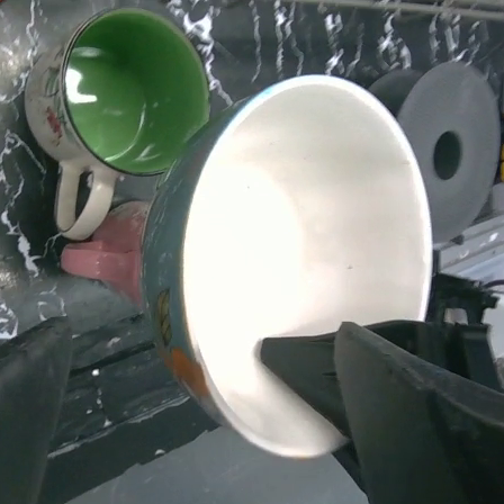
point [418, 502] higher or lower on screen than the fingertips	lower
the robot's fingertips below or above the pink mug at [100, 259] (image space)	below
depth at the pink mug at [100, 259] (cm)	31.2
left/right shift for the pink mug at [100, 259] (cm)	left by 6.7
